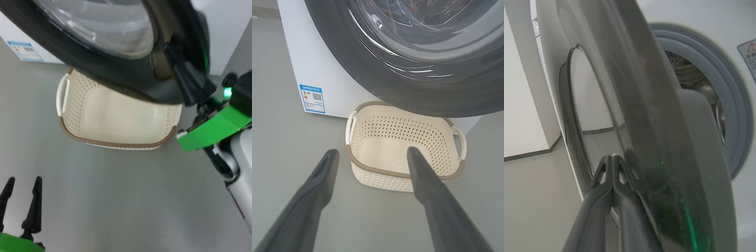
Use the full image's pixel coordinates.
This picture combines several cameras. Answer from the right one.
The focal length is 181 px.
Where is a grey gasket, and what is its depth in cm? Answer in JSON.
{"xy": [738, 110], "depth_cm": 21.4}
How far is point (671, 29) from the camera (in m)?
0.229
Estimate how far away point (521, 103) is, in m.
1.477
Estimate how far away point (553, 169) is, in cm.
124.9
